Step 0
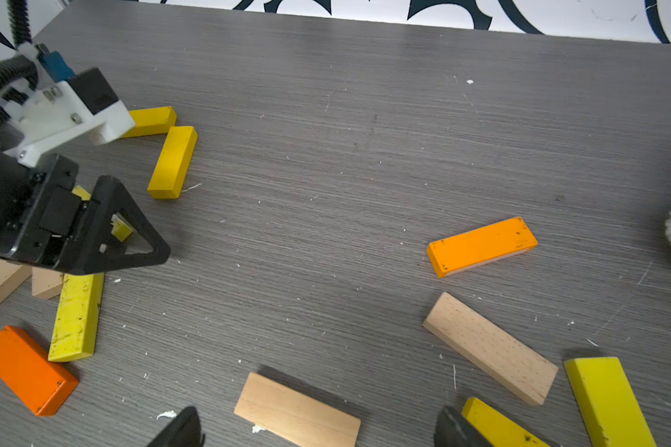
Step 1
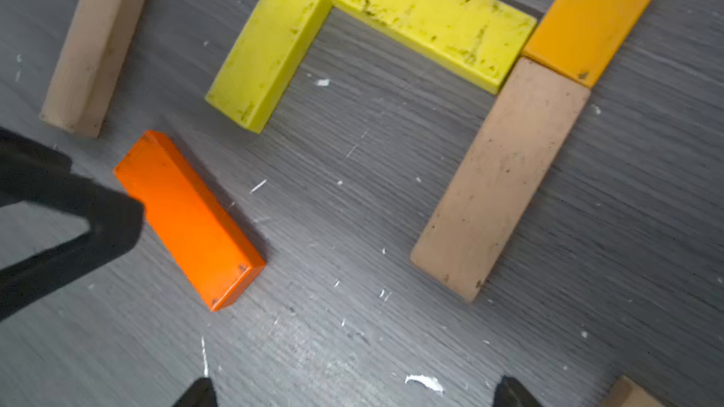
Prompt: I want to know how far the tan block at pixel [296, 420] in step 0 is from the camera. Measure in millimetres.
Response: 208 mm

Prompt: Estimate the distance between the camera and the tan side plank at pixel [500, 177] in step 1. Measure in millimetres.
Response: 157 mm

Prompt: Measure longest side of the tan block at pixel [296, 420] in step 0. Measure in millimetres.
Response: 89 mm

